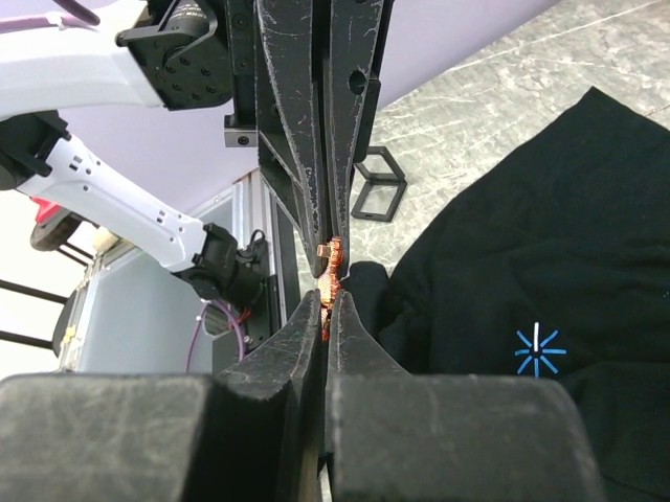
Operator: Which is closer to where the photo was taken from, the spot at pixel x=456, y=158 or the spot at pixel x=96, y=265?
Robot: The spot at pixel x=456, y=158.
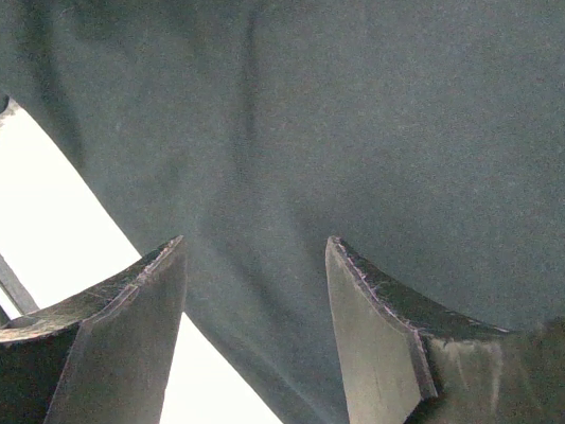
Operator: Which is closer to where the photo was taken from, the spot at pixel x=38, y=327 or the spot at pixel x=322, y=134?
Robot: The spot at pixel x=38, y=327.
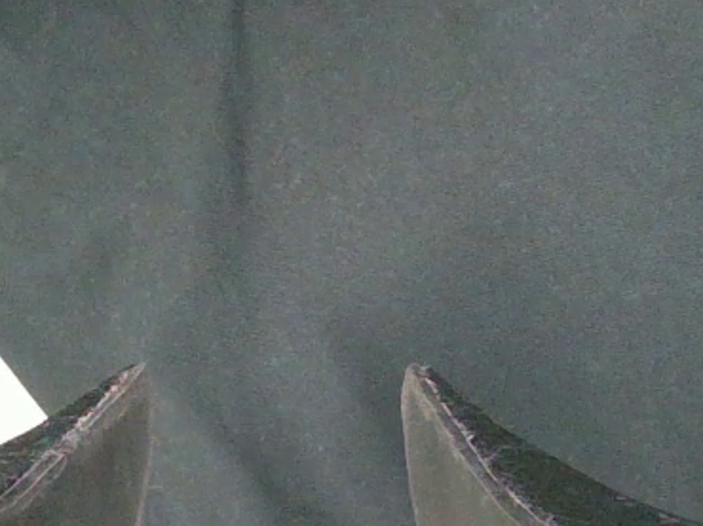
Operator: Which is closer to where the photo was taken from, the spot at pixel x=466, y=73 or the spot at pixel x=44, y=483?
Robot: The spot at pixel x=44, y=483.
